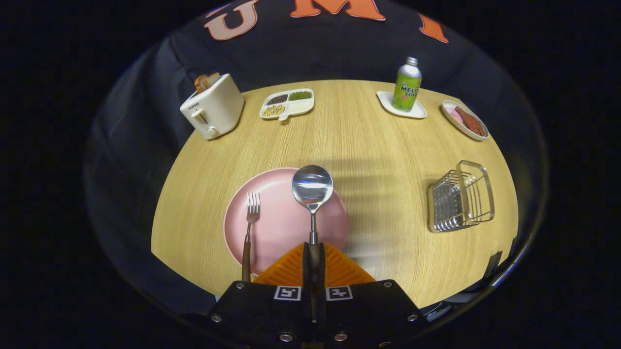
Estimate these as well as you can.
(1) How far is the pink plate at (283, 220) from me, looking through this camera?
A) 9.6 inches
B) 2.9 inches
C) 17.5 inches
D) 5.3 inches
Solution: A
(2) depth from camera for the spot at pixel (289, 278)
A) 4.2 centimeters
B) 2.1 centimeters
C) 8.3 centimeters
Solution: C
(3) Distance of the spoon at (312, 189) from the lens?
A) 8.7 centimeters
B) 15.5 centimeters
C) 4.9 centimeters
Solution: B
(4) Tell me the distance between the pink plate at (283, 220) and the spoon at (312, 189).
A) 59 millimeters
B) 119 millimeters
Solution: B
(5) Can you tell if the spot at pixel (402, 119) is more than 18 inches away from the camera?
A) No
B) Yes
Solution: A
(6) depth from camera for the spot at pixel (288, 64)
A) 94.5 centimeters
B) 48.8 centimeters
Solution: B
